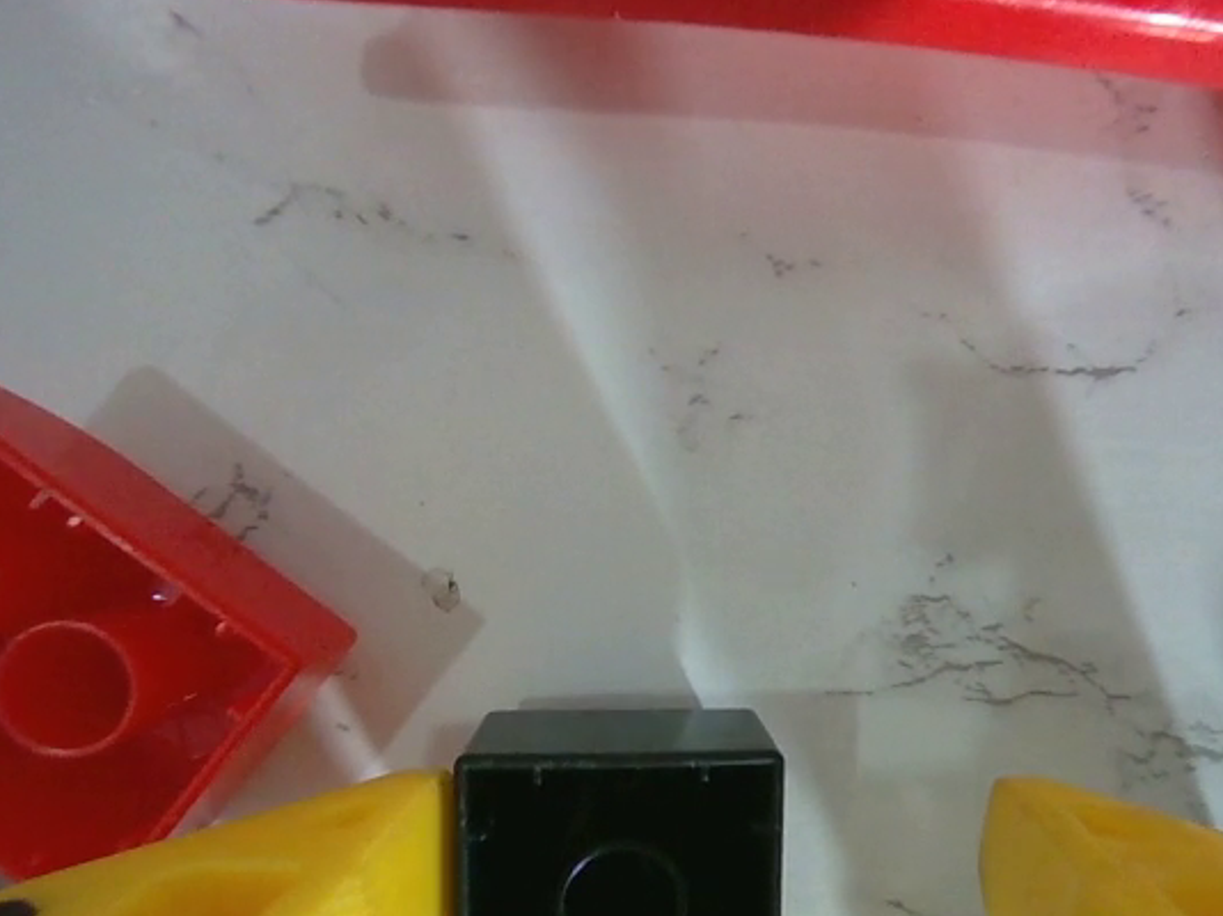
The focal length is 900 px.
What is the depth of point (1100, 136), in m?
0.11
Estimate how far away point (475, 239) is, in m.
0.10
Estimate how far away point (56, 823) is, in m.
0.08
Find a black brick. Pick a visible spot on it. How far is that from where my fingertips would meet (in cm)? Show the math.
Where the fingertips would meet: pixel (725, 820), depth ≈ 9.5 cm
Black brick: pixel (621, 891), depth ≈ 8.6 cm
Ahead = object depth − fingertip depth = 8.6 − 9.5 = -0.9 cm
Right of the fingertips ≈ -1.0 cm
Down from the fingertips ≈ 0.4 cm
Straight-line distance = √(ahead² + right² + down²) = √((-0.9)² + (-1.0)² + 0.4²) = 1.4 cm
